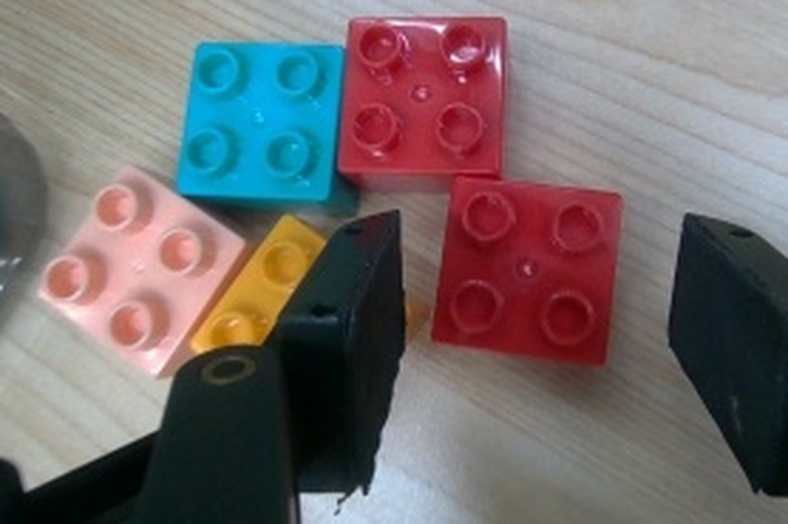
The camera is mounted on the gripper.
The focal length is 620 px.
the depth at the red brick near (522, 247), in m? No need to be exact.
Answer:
0.11 meters
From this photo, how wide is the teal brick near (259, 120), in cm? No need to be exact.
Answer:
3 centimeters
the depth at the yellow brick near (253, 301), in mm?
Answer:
115 millimeters
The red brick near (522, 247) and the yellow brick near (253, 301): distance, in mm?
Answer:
51 millimeters
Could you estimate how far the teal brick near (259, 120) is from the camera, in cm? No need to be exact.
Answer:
12 centimeters
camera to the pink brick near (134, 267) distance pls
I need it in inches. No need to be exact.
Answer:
5 inches
